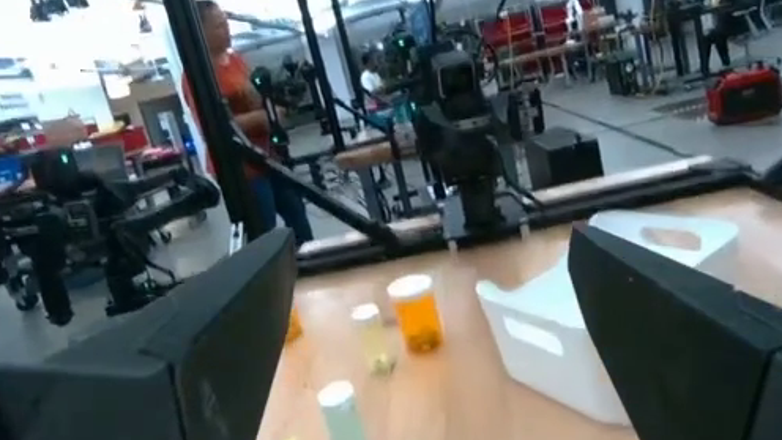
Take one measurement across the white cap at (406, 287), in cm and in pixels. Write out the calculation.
Real size ≈ 4.5 cm
Endpoints: (388, 287), (431, 287)
Apparent size = 431 - 388 = 43 px
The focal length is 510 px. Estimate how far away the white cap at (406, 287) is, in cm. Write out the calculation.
Distance from the camera = focal length × real size / apparent size = 510 × 4.5 / 43 = 53.4 cm
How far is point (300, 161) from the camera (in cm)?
223.6
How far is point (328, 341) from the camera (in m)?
0.581
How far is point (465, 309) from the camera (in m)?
0.573
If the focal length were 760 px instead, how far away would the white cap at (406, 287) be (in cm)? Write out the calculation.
Distance from the camera = focal length × real size / apparent size = 760 × 4.5 / 43 = 79.5 cm
